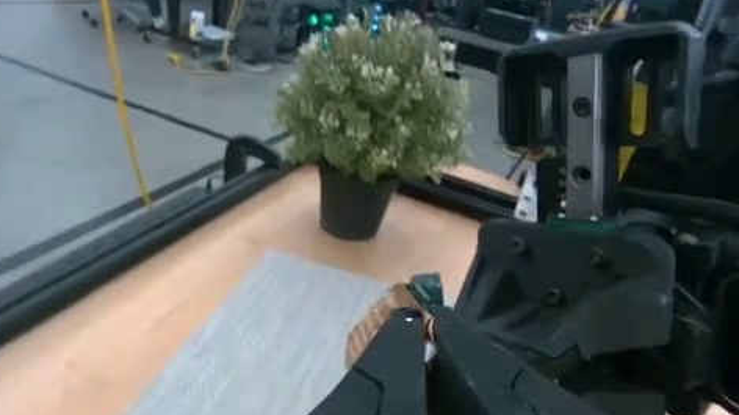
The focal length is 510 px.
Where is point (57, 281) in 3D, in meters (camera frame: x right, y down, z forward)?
(-0.233, 0.055, 0.373)

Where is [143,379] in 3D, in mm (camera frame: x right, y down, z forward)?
(-149, 114, 328)

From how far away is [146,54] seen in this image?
4068 millimetres

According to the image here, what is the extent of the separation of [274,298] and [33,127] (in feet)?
8.90

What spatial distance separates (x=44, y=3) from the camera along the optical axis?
4.68 m

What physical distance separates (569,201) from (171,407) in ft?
0.90

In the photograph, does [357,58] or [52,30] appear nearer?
[357,58]

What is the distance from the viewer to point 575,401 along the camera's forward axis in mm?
64

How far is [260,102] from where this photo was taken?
3.59 m

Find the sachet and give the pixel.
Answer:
(368, 331)

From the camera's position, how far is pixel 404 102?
450 millimetres

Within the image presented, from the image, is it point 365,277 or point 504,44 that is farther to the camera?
point 504,44

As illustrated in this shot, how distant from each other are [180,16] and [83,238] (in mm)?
2898

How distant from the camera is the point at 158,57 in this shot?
4055 millimetres

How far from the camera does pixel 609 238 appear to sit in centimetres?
14.5

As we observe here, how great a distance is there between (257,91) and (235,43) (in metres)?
0.80

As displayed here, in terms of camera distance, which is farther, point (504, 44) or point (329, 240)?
point (504, 44)

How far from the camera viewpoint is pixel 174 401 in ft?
1.04
